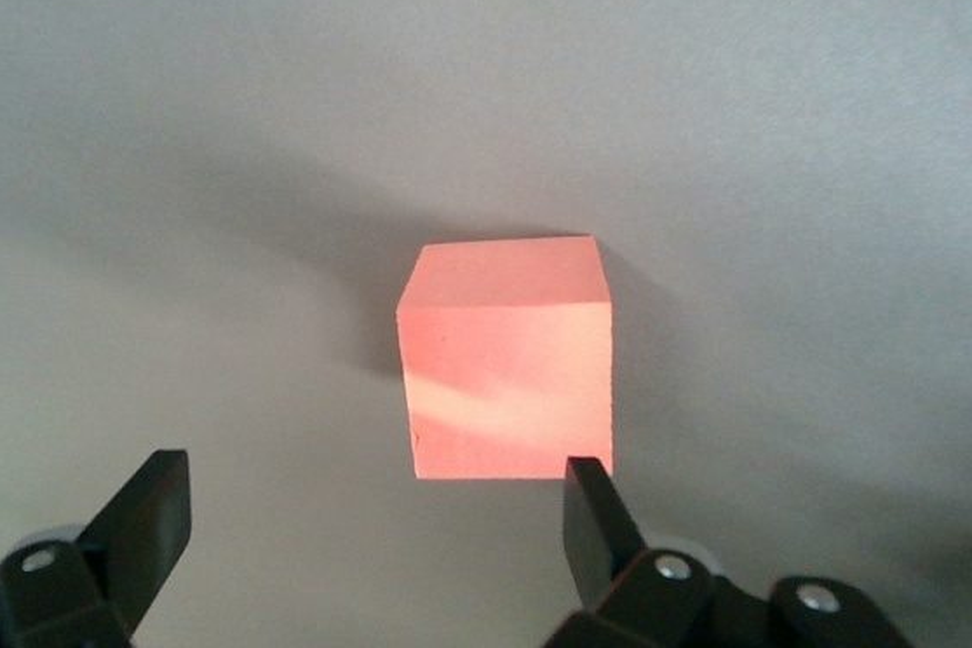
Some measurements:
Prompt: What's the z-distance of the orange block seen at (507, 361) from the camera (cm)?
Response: Measured from the camera, the orange block seen at (507, 361) is 19.6 centimeters away.

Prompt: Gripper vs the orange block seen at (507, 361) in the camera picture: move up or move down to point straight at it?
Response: Pointing the TCP at the orange block seen at (507, 361) means moving it in the image up.

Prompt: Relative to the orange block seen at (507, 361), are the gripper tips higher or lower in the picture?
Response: In the picture, the gripper tips appear lower than the orange block seen at (507, 361).

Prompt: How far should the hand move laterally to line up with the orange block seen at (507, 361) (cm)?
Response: Lining my fingers up with the orange block seen at (507, 361) takes a sideways move of 3.6 centimeters to the right.

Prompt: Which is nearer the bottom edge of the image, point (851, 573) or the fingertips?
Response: Point (851, 573) is nearer the bottom of the image than the fingertips.

